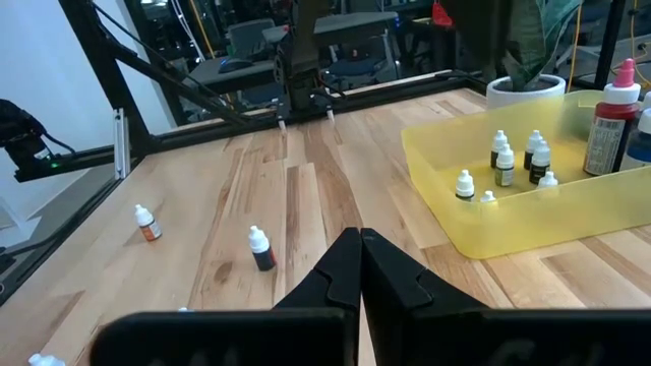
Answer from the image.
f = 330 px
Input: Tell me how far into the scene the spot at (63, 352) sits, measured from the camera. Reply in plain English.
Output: In camera coordinates, the spot at (63, 352) has a depth of 291 mm.
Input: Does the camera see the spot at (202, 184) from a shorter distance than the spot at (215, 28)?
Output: yep
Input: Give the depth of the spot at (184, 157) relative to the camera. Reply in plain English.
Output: The depth of the spot at (184, 157) is 687 mm.
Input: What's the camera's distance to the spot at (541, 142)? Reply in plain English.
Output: The depth of the spot at (541, 142) is 365 mm.
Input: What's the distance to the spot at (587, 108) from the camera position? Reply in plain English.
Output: The range from the camera to the spot at (587, 108) is 412 mm.
